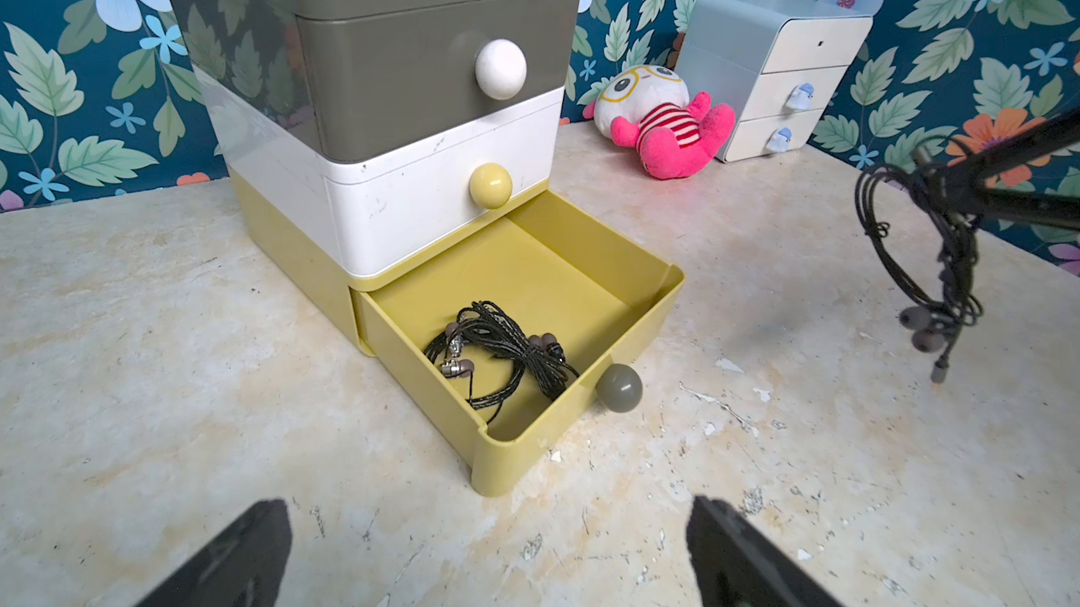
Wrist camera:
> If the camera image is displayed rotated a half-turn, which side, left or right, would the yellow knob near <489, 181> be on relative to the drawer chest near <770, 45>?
right
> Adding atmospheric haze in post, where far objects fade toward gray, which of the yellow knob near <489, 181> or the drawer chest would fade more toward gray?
the drawer chest
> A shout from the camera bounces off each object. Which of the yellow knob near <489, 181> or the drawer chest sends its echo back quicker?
the yellow knob
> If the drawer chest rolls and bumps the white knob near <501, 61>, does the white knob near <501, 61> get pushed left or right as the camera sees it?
left
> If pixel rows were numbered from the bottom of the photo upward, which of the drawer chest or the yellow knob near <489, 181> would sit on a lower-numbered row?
the yellow knob
